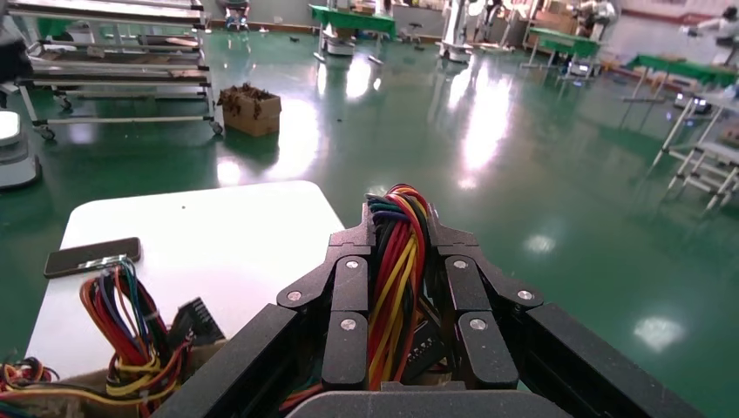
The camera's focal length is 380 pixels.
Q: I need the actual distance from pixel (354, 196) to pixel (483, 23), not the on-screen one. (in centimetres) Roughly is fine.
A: About 639cm apart.
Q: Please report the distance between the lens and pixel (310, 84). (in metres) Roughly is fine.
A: Its depth is about 4.42m.
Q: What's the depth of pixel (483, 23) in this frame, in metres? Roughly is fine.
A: Around 7.33m.
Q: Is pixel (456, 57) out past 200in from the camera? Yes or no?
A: Yes
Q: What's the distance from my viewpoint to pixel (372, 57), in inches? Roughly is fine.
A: Roughly 236in.
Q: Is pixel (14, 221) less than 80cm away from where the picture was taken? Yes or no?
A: No
